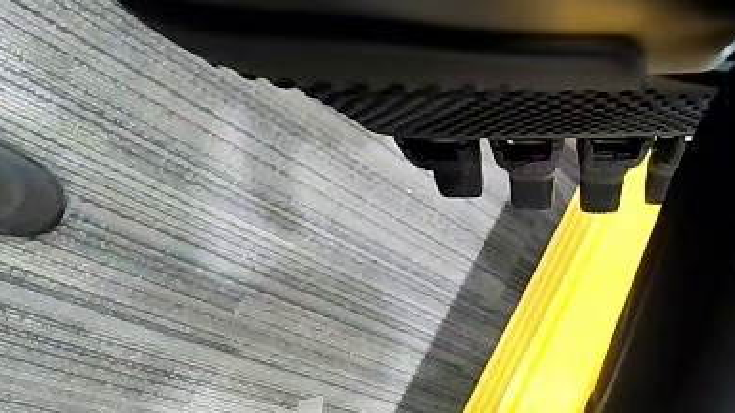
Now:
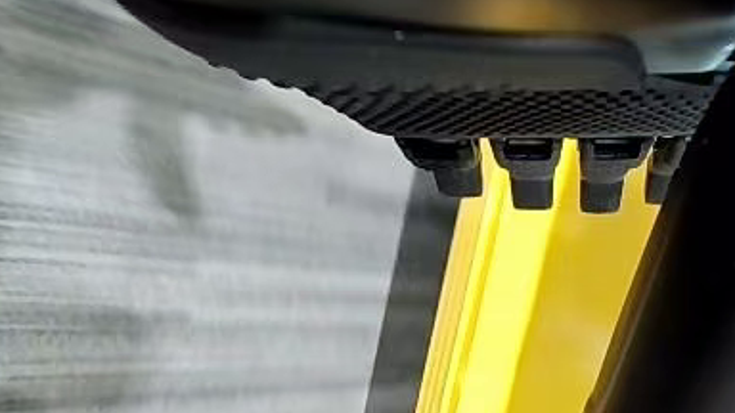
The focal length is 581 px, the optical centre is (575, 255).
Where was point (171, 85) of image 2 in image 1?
[113, 411]
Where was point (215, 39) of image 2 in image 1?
on the gripper
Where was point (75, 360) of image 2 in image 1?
out of view
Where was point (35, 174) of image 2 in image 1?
out of view
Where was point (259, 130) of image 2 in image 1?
out of view
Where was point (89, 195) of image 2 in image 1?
out of view
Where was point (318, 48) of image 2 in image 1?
on the gripper
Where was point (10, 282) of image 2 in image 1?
out of view
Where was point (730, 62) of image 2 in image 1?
on the gripper
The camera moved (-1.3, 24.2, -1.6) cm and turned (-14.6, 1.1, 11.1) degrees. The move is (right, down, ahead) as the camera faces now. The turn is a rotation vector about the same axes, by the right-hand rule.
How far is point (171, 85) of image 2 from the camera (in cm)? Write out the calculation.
Same point in image 1: (113, 411)
Lens distortion: small
With the camera's turn undone = (113, 411) rotated by (14.6, -1.1, -11.1) degrees = (143, 344)
Disparity in y = 344 - 85 = 259 px
Pixels from centre = 344 - 255 = 89 px
Depth = (focal length * move down - pixels from centre * move ahead) / disparity = (581 * 24.2 - 89 * (-1.6)) / 259 = (14060.2 - (-142.4)) / 259 = 14202.6 / 259 = 54.8 cm
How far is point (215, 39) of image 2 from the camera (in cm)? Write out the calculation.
Same point in image 1: it moves with the camera, so can't triangulate
Estimated depth ≈ 5.7 cm
